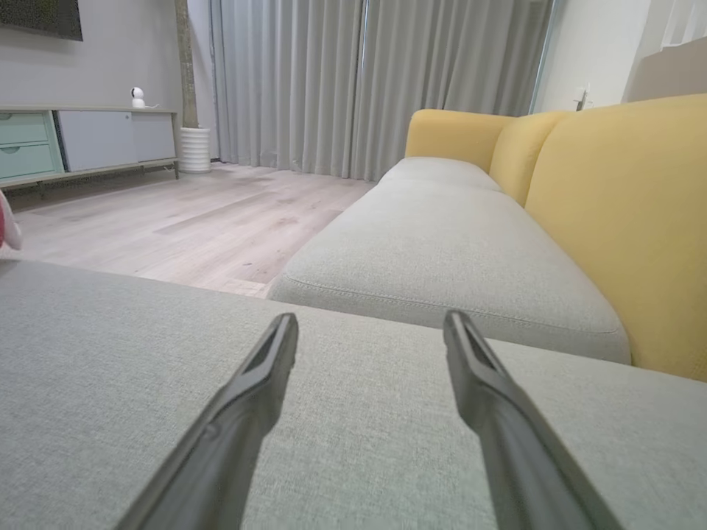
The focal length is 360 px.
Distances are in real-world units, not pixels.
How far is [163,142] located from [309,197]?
1139mm

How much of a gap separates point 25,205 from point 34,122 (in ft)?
1.466

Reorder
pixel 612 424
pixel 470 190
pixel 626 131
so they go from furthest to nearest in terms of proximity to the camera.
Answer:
pixel 470 190
pixel 626 131
pixel 612 424

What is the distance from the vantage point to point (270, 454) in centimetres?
19.7

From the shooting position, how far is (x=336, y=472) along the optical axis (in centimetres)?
18.9

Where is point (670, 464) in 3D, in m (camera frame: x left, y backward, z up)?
(-0.209, -0.214, -0.131)

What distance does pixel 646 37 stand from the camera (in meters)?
1.317

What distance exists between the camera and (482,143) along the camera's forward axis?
250.9 centimetres

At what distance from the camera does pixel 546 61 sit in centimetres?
284.5

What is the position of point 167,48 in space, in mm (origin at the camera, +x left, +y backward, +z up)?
(1532, -3125, 1787)

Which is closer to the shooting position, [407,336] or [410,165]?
[407,336]

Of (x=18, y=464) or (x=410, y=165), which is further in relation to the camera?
(x=410, y=165)

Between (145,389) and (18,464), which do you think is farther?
(145,389)

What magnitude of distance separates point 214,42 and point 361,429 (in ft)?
14.029

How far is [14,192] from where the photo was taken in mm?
2132

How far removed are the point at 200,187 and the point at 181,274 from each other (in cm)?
161.1

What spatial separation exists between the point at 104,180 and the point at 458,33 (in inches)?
119.92

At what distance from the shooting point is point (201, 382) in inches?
9.81

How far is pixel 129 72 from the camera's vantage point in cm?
279.5

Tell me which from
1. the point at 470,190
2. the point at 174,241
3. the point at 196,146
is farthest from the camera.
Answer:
the point at 196,146

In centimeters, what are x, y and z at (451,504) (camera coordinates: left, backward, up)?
(-5.1, -17.7, -12.5)

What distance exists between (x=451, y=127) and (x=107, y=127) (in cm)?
217.3

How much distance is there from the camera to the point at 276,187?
296.8 centimetres
